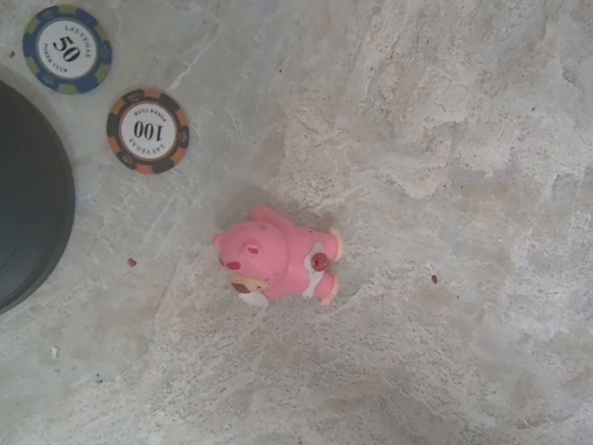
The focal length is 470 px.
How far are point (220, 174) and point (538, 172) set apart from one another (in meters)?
0.188

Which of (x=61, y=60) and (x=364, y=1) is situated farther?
(x=364, y=1)

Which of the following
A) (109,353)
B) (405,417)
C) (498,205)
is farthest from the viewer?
(498,205)

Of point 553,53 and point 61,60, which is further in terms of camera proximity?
point 553,53

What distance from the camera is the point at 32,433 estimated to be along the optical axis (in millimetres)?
220

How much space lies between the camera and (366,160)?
261mm

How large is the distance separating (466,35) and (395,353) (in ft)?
0.581

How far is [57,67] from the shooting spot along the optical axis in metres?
0.237

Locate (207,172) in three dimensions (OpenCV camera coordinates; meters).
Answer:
(-0.045, -0.023, 0.246)

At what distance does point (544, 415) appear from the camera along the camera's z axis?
0.872ft

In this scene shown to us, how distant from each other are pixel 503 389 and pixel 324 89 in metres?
0.192

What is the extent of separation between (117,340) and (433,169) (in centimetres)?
19.0

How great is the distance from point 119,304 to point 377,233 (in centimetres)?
13.9

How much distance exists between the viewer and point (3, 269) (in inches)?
8.38

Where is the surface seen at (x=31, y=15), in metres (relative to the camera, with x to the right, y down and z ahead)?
(-0.126, -0.091, 0.240)

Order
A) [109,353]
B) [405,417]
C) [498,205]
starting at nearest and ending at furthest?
[109,353] → [405,417] → [498,205]

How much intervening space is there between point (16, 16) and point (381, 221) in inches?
8.00

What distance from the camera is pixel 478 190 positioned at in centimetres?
27.1

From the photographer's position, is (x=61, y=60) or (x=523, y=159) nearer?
(x=61, y=60)

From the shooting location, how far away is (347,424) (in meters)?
0.246

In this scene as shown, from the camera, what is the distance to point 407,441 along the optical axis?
251 millimetres

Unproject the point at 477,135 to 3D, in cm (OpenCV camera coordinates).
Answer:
(10.7, -4.6, 27.3)

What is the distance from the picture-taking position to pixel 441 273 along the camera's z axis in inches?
10.34
